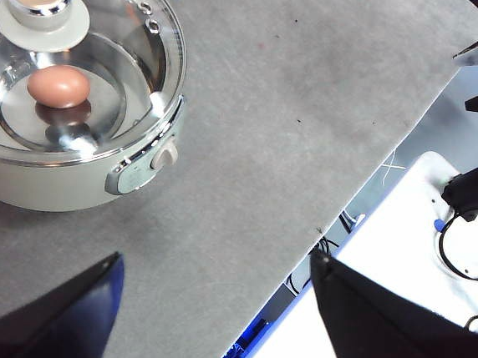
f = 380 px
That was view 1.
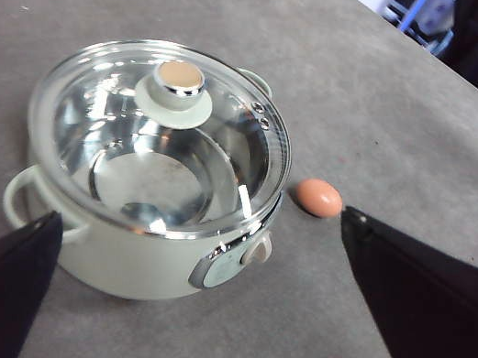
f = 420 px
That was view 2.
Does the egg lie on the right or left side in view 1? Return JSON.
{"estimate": "left"}
